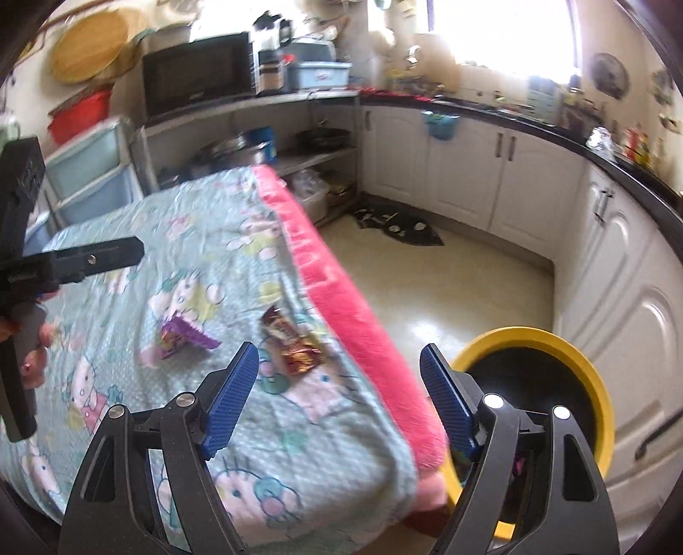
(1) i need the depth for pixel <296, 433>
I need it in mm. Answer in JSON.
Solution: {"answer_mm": 173}
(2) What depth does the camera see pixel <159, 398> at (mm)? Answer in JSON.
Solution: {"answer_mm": 184}
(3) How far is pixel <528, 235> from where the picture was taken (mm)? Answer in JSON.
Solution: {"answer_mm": 1090}
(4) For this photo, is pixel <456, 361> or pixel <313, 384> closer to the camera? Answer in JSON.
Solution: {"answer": "pixel <313, 384>"}
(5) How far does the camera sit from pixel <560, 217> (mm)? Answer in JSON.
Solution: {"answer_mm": 907}
